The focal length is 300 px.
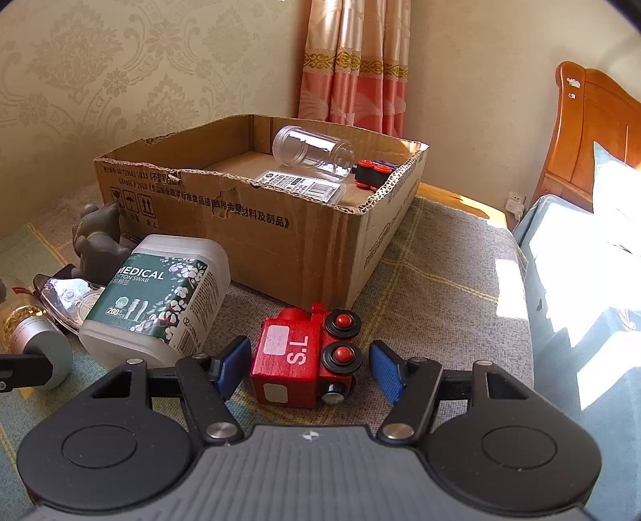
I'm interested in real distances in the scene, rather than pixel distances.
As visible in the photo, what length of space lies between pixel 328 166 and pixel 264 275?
0.199 m

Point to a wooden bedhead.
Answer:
[592,132]

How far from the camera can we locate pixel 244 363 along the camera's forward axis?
5.19 inches

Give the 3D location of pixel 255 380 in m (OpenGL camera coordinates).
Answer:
(-0.024, -0.046, -0.124)

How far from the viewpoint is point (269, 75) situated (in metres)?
0.657

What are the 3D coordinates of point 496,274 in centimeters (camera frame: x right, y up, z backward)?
(17.5, 0.1, -24.2)

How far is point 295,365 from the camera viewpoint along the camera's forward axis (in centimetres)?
12.6

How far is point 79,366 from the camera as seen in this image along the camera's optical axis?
0.455 feet

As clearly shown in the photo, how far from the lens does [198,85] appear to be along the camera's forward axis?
1.561 ft

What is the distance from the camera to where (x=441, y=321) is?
7.57 inches

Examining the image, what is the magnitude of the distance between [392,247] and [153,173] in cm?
20.5

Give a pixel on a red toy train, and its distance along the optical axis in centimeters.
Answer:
(301, 356), 12.9 centimeters

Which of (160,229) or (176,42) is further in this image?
(176,42)

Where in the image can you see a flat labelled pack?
(301,186)

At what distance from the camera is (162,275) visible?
0.147m

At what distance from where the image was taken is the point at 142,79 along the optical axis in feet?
1.178

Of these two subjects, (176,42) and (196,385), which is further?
(176,42)

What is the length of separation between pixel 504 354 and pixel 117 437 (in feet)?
0.704

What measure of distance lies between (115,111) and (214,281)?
0.411 metres

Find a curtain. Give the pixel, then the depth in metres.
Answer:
(356, 60), 0.699 metres

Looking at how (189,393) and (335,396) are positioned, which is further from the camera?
(335,396)
